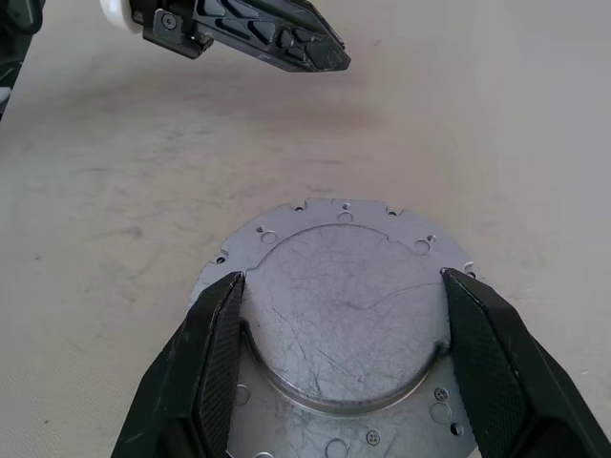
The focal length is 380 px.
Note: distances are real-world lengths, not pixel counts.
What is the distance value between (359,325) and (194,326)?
0.134 ft

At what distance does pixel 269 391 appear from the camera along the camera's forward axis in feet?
0.295

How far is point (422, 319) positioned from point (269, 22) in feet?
0.445

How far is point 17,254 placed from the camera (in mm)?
173

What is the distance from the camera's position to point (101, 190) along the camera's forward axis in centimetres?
19.3

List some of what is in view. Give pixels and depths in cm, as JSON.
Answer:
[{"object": "motor housing", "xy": [287, 224], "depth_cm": 11.7}, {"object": "closed lid", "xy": [338, 311], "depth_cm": 9.8}]

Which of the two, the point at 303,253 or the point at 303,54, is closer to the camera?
the point at 303,253

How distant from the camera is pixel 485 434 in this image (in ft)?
0.243

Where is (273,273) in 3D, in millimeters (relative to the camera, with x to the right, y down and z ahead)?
(-8, 13, 106)

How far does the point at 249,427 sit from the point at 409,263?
0.059 m

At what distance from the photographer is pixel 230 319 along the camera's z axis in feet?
0.292

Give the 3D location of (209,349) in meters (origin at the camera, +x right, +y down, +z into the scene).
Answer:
(-0.018, 0.024, 0.073)

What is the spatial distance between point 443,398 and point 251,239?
0.067m

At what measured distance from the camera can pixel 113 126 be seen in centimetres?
22.1

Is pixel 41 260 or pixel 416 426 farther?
pixel 41 260

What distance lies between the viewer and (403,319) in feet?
0.314

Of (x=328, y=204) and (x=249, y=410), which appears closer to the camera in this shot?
(x=249, y=410)

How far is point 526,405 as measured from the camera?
6.3cm
